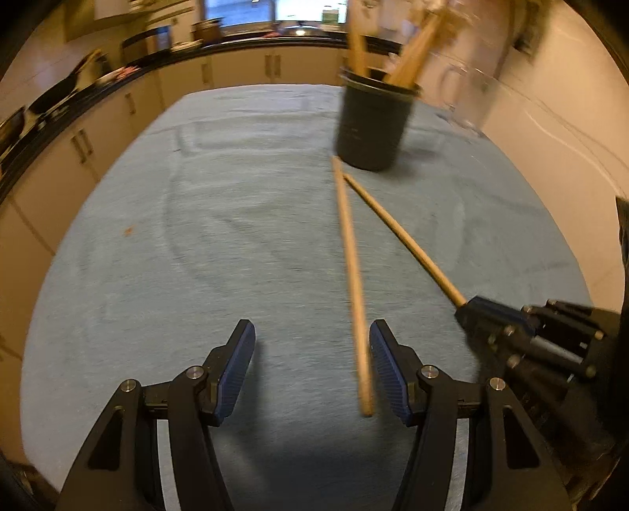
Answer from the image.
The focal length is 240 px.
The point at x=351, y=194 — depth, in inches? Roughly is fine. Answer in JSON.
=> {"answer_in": 9}
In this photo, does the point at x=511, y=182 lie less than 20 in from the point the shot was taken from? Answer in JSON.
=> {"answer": true}
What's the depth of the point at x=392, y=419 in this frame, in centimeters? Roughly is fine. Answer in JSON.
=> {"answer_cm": 11}
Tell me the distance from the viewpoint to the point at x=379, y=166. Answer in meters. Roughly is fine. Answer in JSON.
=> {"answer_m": 0.24}
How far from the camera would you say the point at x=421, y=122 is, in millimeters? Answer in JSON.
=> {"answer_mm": 355}
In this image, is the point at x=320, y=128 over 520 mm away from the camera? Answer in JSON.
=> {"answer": false}
